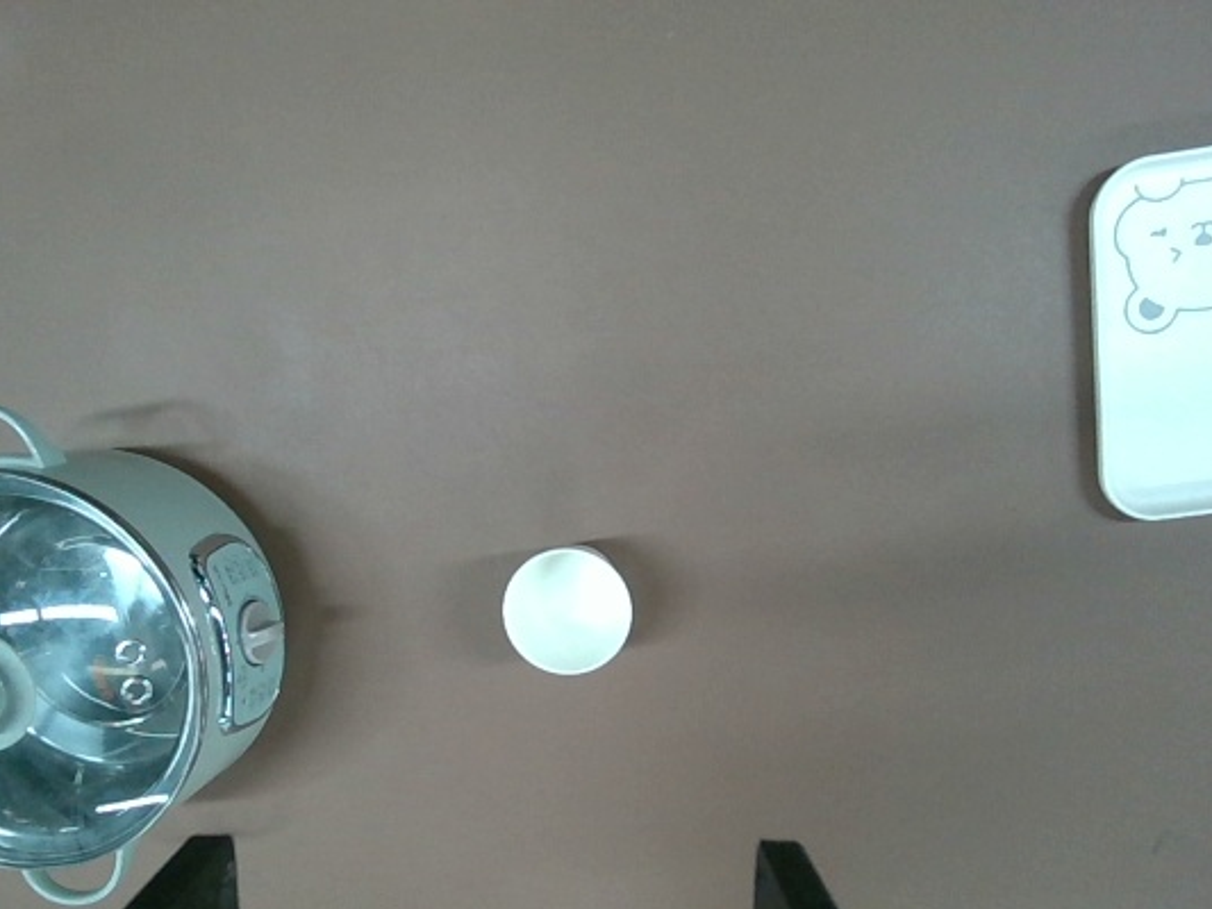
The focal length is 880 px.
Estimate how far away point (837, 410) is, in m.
0.57
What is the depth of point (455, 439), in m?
0.60
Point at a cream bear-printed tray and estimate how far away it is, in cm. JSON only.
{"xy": [1176, 221], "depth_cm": 53.7}
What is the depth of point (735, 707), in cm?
61.4
